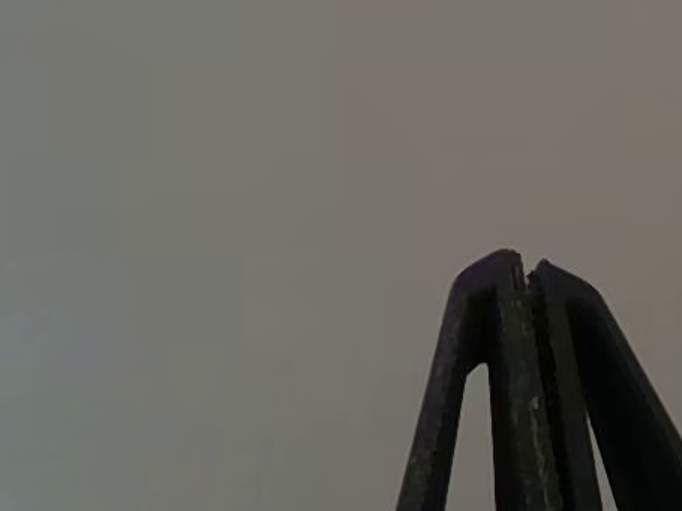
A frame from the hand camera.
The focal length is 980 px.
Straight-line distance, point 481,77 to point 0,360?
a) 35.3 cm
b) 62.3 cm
a
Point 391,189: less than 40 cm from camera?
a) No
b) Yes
a
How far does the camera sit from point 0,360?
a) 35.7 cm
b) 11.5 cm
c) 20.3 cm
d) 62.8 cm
d
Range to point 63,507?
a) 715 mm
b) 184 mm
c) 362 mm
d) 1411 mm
a
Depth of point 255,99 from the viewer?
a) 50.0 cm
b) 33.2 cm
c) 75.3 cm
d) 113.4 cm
a
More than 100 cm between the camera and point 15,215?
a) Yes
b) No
b
